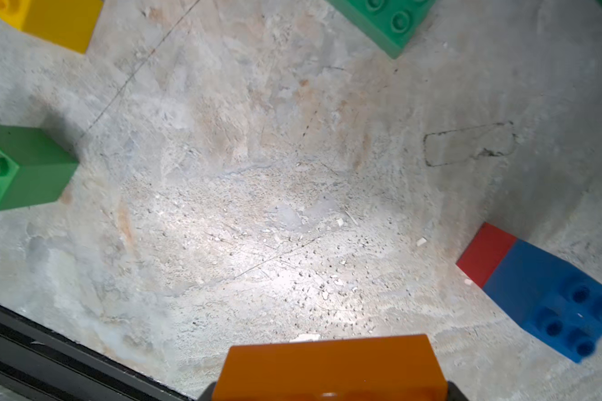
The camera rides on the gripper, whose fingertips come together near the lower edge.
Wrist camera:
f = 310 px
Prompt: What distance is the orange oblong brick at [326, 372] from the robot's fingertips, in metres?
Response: approx 0.015 metres

